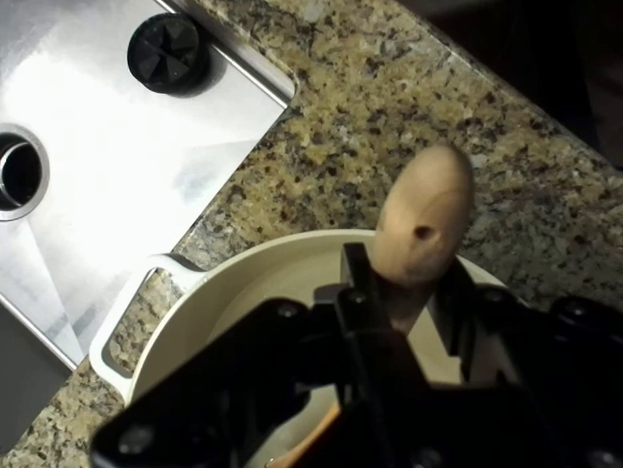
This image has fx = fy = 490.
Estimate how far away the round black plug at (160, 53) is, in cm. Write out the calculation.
Physical span ≈ 8.7 cm
Edge pixels: (127, 53), (209, 53)
Span in the image = 209 - 127 = 82 px
Depth = focal length × physical span / span in the image = 490 × 8.7 / 82 = 52.0 cm
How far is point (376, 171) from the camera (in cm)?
35.2
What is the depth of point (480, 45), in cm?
115.1
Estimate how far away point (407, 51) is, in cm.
34.8
